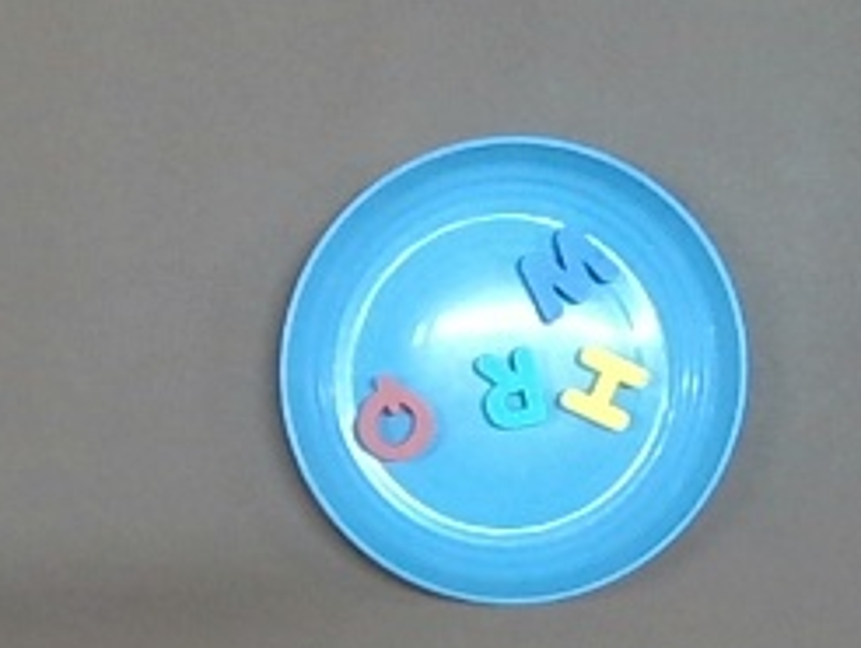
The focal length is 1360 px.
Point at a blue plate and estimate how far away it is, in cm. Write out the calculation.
Position in the image: (516, 331)
Edges: (281, 369), (743, 369)
Span in pixels = 743 - 281 = 462 px
Physical span ≈ 19.6 cm
Distance from the camera = focal length × physical span / span in pixels = 1360 × 19.6 / 462 = 57.7 cm
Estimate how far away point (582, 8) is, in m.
0.578
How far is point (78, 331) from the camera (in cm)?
59.6
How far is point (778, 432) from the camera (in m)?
0.593
